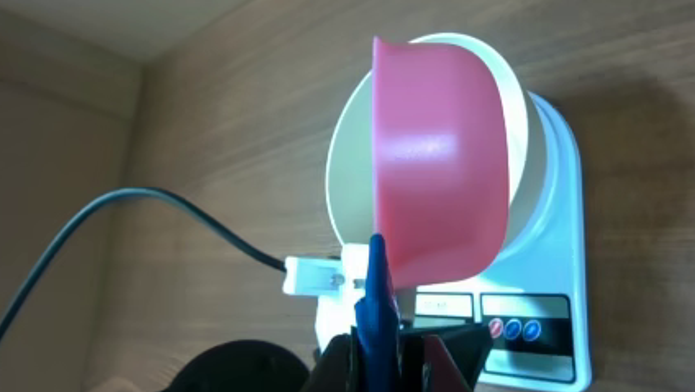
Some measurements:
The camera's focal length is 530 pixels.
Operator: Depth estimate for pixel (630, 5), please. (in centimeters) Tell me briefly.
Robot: From where the picture was taken, pixel (630, 5) is about 35.9 cm away.
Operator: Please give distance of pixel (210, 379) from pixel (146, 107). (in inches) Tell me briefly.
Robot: Pixel (146, 107) lies at a distance from pixel (210, 379) of about 34.2 in.
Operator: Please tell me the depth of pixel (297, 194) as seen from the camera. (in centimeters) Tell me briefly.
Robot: The distance from the camera to pixel (297, 194) is 60.2 cm.
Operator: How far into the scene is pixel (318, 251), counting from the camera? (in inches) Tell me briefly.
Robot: Pixel (318, 251) has a depth from the camera of 21.9 in.
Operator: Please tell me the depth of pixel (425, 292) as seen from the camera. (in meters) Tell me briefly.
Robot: Pixel (425, 292) lies at roughly 0.418 m from the camera.
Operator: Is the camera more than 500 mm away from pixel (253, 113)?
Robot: yes
